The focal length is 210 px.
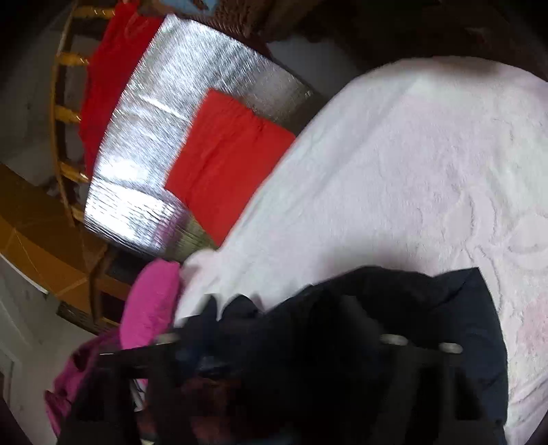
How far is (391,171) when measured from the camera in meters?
0.198

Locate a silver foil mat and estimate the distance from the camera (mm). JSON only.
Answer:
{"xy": [171, 103], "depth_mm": 576}

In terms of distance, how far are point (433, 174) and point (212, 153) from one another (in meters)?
0.617

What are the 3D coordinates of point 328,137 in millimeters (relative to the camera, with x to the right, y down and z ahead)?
(94, -187, 345)

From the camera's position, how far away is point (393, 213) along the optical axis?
0.180m

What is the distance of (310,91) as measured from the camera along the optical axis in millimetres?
640

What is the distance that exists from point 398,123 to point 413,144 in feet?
0.168

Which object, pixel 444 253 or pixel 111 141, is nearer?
pixel 444 253

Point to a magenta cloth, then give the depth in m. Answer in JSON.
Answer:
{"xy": [154, 301], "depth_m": 0.467}

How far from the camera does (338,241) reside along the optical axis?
23.1cm

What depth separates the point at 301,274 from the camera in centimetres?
26.0

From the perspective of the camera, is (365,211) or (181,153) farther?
(181,153)

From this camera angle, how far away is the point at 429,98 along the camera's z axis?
16.9cm

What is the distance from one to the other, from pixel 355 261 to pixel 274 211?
231mm

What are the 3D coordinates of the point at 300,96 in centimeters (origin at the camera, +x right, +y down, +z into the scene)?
(8.7, -53.3, 64.9)

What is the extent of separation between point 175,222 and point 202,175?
34.7cm

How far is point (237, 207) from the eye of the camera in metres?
0.590

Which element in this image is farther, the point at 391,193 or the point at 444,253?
the point at 391,193

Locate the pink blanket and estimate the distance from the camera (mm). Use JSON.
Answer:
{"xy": [411, 171], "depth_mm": 175}

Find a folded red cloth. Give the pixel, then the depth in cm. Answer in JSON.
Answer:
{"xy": [226, 154], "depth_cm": 58.8}

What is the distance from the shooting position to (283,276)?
0.958ft
